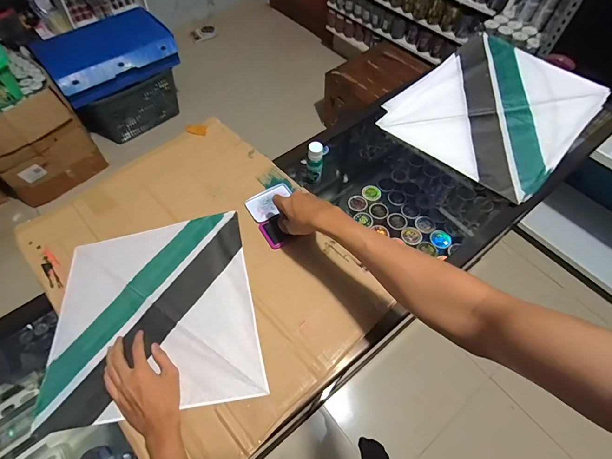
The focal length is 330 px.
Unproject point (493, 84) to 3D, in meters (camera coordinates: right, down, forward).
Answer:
(0.445, -0.346, 0.816)

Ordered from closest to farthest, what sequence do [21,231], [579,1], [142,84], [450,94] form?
[21,231] → [450,94] → [579,1] → [142,84]

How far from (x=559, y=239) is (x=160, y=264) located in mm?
2005

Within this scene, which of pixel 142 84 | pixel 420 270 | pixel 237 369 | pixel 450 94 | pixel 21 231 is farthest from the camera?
pixel 142 84

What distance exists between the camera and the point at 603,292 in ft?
5.337

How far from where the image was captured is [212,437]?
479mm

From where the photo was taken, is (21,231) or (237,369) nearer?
(237,369)

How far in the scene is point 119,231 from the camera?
0.656 meters

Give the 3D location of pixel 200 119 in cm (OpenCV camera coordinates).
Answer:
(-76.2, -79.0, 234.3)

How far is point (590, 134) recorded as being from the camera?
130.2 cm

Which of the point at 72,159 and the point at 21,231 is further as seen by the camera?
the point at 72,159

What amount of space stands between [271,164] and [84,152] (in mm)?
1546

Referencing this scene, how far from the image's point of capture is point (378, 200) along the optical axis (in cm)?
99.7

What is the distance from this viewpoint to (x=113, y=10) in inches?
81.92

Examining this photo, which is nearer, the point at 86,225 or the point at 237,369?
the point at 237,369

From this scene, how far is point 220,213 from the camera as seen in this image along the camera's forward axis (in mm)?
678

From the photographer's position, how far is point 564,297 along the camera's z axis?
66.41 inches

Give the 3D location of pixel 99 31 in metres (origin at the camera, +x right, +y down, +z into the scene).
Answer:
(-1.130, -1.081, 1.760)

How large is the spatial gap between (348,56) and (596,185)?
177.8 cm

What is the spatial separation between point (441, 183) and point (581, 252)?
4.079 feet

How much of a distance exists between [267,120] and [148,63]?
0.816 m

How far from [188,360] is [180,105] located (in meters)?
2.149

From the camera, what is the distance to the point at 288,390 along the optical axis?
51.7 cm
